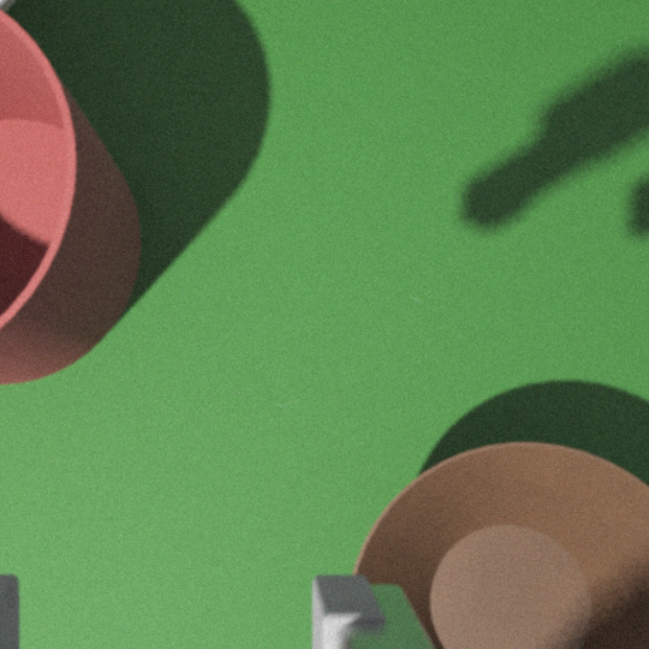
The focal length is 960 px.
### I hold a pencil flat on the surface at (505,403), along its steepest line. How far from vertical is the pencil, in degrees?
approx. 90°

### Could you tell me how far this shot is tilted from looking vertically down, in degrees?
approx. 7°

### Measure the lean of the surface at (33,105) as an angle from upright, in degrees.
approx. 3°

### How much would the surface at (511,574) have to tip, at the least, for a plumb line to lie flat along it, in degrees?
approx. 90°

